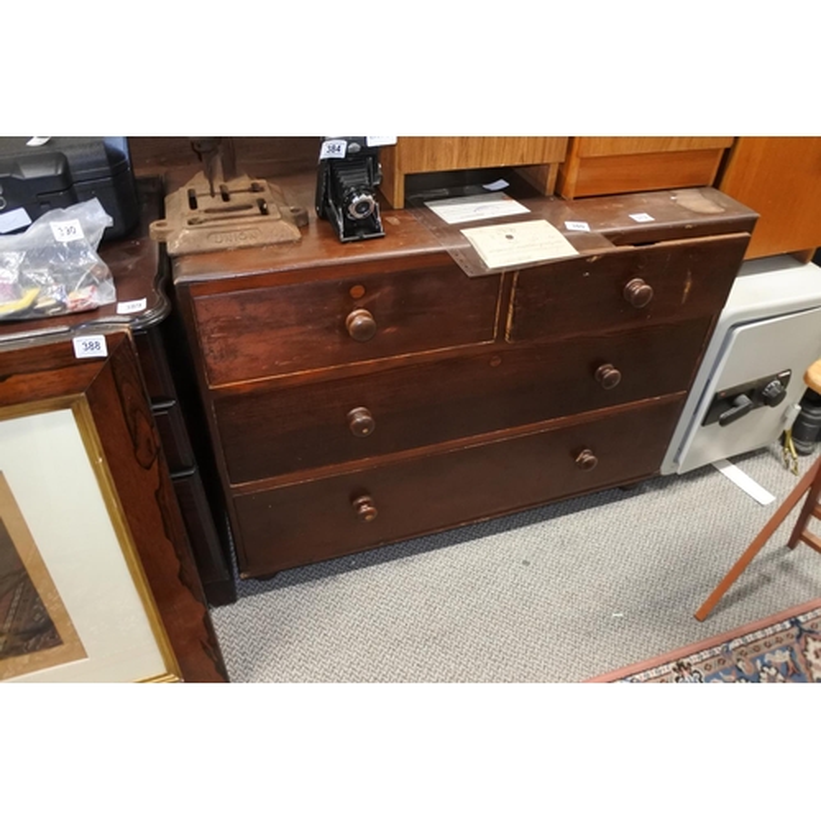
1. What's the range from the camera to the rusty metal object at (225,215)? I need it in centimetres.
Maybe 154.8 centimetres.
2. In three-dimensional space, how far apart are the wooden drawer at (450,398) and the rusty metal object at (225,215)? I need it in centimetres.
The distance is about 53.6 centimetres.
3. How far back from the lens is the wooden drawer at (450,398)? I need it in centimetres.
176.8 centimetres or so.
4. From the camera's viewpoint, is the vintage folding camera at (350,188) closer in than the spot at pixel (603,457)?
Yes
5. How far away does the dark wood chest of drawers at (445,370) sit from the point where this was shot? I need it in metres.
1.718 metres.
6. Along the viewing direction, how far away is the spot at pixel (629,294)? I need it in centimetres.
Maybe 169.9 centimetres.
